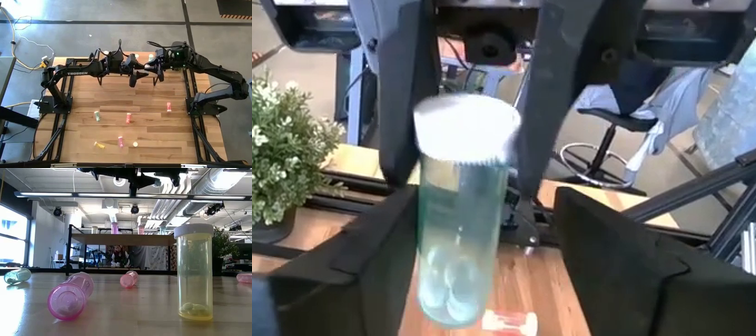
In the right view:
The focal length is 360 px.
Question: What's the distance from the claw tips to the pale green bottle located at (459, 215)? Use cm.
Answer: 1.4

